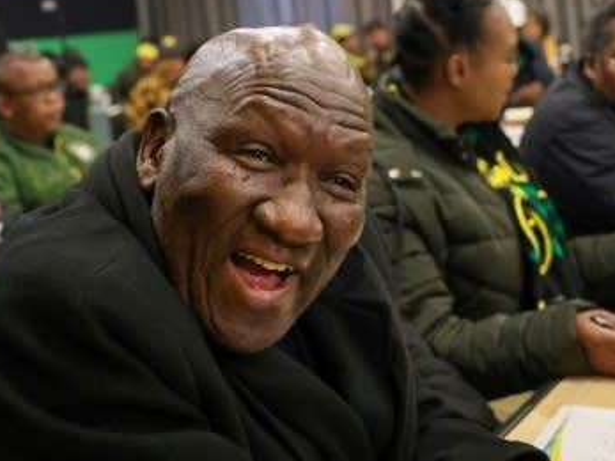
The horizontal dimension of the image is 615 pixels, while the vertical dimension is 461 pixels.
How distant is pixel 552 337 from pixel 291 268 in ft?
3.16

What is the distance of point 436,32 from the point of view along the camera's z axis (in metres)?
2.41

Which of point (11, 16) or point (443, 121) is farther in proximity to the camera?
point (11, 16)

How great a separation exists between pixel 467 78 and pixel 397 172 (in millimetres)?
296

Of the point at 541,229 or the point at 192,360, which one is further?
the point at 541,229

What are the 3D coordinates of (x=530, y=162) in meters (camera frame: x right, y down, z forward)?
(0.54, -0.17, 2.93)

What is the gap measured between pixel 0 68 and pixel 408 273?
2614mm

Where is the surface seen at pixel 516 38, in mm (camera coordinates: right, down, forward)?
(434, -399, 2506)

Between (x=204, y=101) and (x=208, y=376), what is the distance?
0.25 meters

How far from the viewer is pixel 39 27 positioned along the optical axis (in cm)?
1124

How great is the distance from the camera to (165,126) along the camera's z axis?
116 centimetres

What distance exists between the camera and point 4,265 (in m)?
1.03

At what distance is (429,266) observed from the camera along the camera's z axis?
7.41 ft

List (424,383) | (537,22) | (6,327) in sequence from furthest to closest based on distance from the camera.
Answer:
1. (537,22)
2. (424,383)
3. (6,327)

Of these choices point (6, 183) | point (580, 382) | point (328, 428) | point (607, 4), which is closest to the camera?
point (328, 428)

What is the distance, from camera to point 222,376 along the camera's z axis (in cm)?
108

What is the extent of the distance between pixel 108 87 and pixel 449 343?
9073mm

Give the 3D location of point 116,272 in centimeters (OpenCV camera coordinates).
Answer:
(-16, 4, 103)

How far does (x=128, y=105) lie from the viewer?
7928 millimetres

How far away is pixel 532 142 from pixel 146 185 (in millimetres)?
1933

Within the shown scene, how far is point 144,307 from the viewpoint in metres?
1.02

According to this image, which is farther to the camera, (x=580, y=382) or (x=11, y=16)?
(x=11, y=16)

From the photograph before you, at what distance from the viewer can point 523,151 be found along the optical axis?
2.97m
